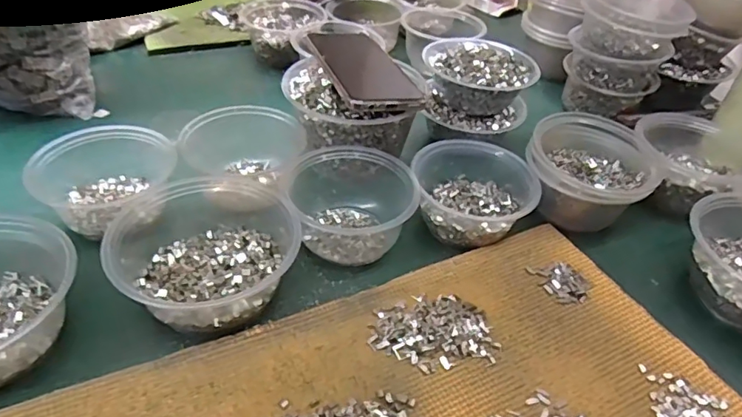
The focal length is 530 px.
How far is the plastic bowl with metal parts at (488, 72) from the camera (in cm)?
57.8
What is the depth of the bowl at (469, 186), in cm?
49.8
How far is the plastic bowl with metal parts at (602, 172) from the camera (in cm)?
51.2
